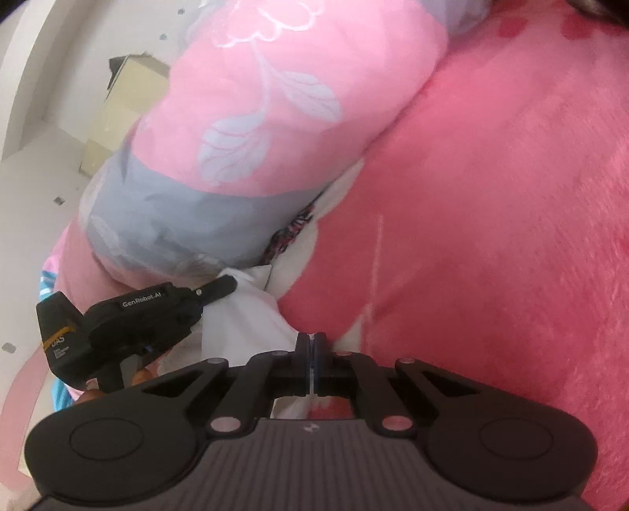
Query: Locate the white garment with one point.
Result: 244,322
